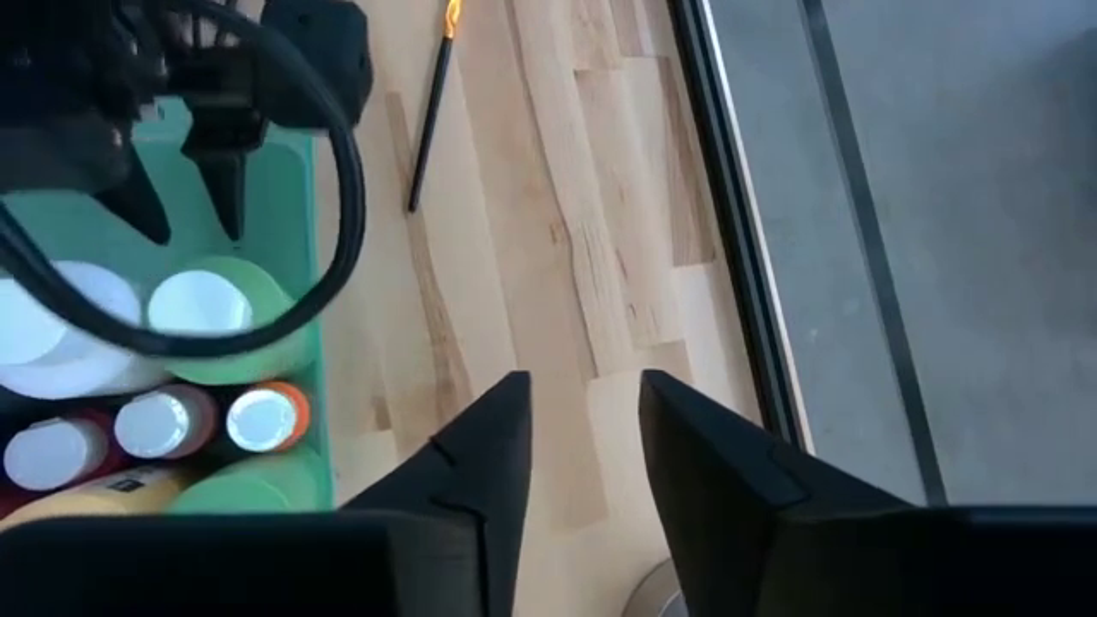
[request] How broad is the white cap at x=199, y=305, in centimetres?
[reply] 2.1
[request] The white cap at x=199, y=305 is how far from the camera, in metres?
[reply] 0.185
